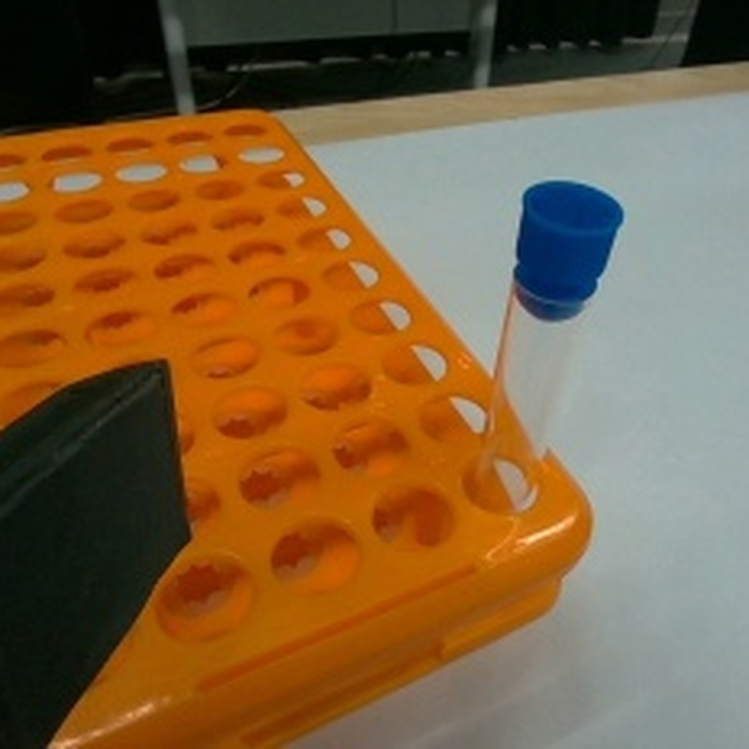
Question: Please compare the orange rack at x=156, y=240 and the blue cap and say which is nearer to the camera.
Answer: the blue cap

Question: What's the blue cap's width?
Answer: 14 mm

Question: Can you estimate how far the orange rack at x=156, y=240 is from the blue cap at x=569, y=221?
Answer: 170 mm

